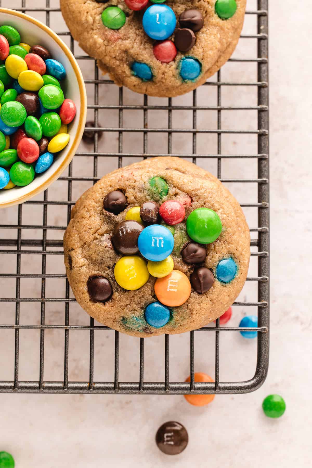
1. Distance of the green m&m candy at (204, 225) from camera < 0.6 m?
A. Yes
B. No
A
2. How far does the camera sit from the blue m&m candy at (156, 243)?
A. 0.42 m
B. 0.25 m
B
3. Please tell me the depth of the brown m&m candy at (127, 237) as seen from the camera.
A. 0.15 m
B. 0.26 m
B
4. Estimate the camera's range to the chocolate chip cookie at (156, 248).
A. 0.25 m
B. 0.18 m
A
